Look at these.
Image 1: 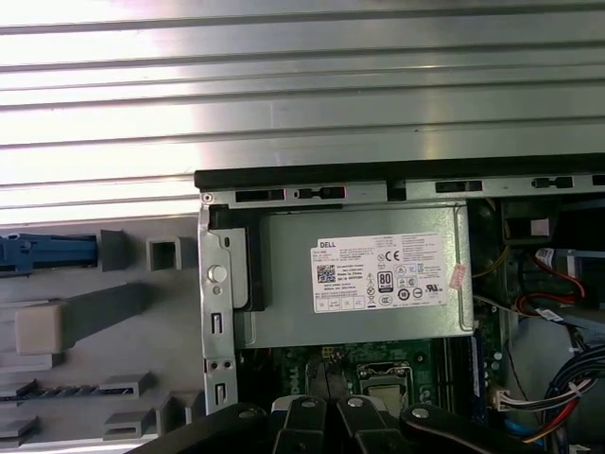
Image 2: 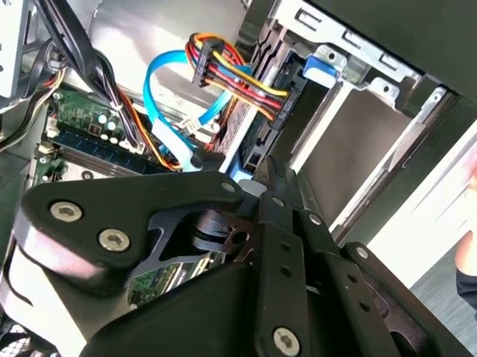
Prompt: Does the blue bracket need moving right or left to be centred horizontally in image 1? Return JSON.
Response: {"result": "right"}

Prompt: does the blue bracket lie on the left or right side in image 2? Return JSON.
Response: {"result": "right"}

